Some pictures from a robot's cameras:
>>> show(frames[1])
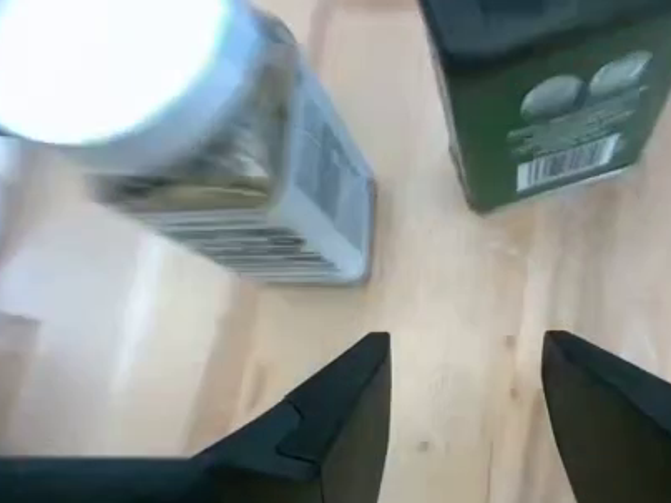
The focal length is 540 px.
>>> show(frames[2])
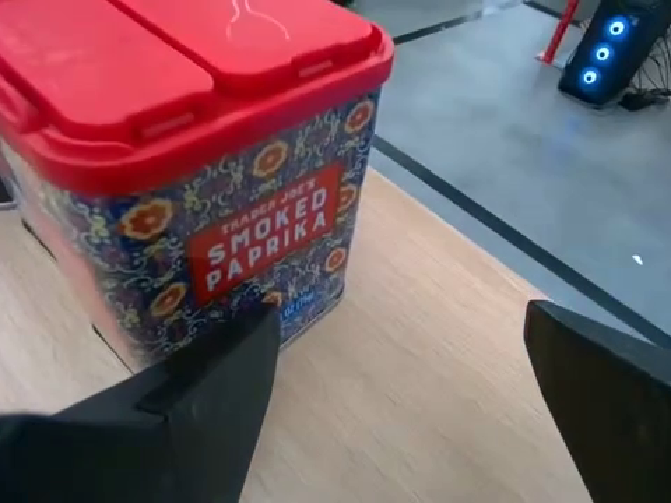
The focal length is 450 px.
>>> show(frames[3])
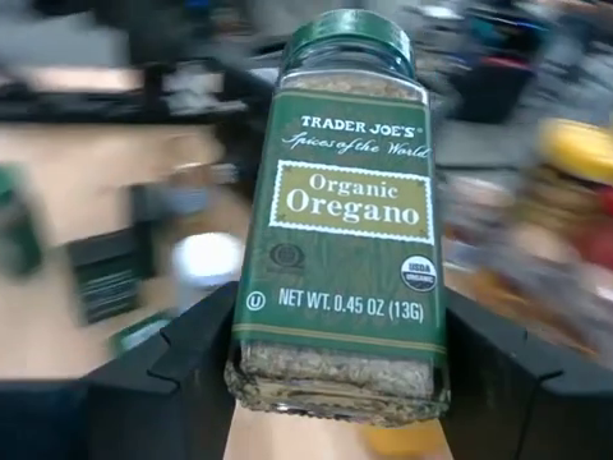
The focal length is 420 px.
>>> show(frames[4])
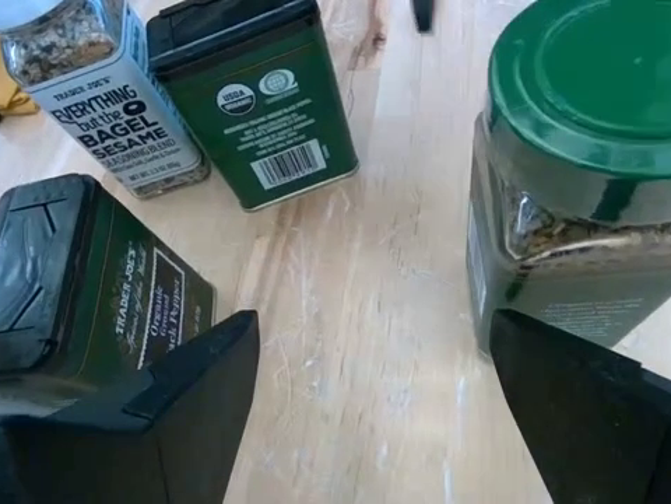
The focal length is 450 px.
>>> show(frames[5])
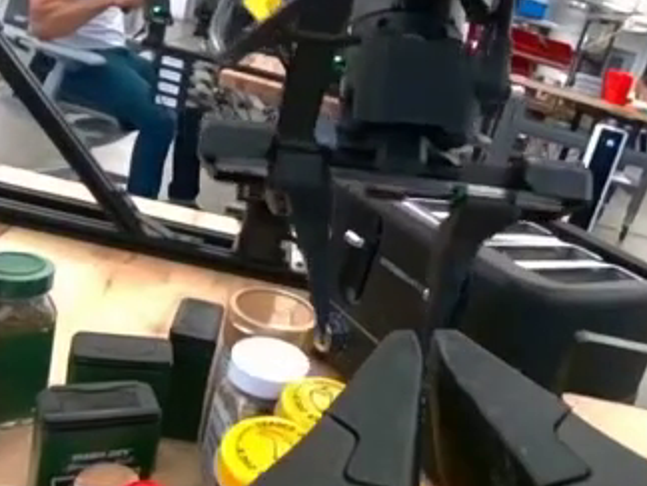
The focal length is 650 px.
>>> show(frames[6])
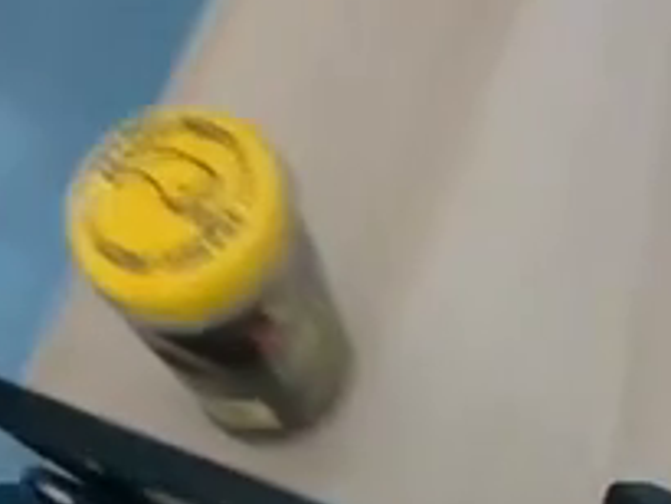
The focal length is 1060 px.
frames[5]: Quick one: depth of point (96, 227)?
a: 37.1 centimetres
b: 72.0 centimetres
b: 72.0 centimetres
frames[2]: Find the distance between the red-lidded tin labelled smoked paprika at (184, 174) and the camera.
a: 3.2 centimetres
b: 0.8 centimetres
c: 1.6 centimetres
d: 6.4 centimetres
d: 6.4 centimetres
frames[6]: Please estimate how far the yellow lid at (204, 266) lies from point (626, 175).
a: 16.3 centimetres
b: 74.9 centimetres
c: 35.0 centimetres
a: 16.3 centimetres
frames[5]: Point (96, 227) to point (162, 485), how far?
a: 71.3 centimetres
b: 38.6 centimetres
b: 38.6 centimetres
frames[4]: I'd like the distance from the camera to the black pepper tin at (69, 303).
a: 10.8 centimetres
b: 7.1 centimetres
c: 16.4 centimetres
a: 10.8 centimetres
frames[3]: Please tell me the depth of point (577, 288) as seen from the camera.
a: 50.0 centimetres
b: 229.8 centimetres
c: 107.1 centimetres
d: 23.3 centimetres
d: 23.3 centimetres
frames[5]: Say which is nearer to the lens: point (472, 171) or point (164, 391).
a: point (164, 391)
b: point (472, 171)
b: point (472, 171)
